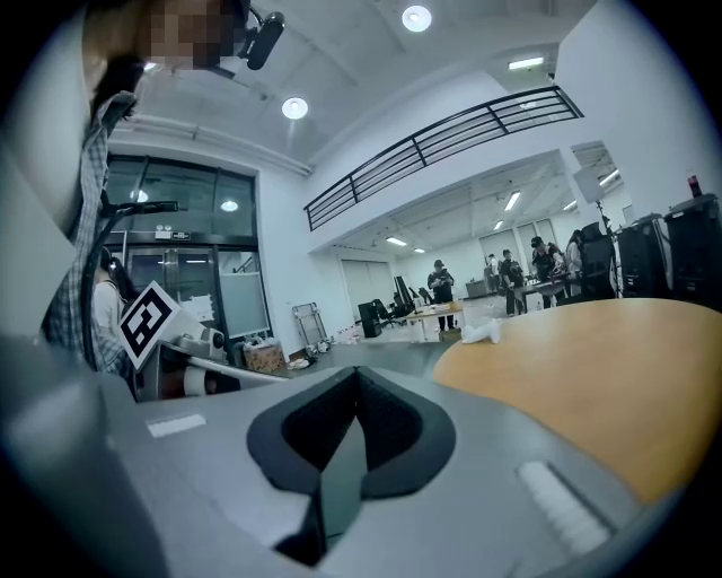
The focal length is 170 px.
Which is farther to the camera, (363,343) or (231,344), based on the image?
(363,343)

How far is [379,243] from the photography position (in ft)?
16.080

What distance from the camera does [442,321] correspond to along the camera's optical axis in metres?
3.245

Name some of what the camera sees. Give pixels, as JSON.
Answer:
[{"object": "distance", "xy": [439, 281]}, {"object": "table", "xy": [597, 350]}]

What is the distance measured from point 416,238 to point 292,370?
4.726 meters

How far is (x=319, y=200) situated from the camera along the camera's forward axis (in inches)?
157.87

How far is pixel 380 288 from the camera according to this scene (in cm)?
607.6

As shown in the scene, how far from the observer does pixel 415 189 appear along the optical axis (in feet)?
8.508

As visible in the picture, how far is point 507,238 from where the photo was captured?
4266 mm

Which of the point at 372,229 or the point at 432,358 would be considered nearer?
the point at 432,358

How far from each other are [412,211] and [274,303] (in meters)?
3.480

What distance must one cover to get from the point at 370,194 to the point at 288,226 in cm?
207.9

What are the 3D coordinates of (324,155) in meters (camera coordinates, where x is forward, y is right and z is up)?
(3.812, -0.930, 3.430)

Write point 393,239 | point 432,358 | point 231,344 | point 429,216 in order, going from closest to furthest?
1. point 432,358
2. point 231,344
3. point 429,216
4. point 393,239

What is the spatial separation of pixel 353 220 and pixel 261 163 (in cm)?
284.1

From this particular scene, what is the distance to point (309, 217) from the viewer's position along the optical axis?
424.9cm

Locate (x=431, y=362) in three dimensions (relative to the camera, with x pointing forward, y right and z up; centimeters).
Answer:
(207.0, 96.2, -104.2)

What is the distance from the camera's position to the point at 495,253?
177.16 inches
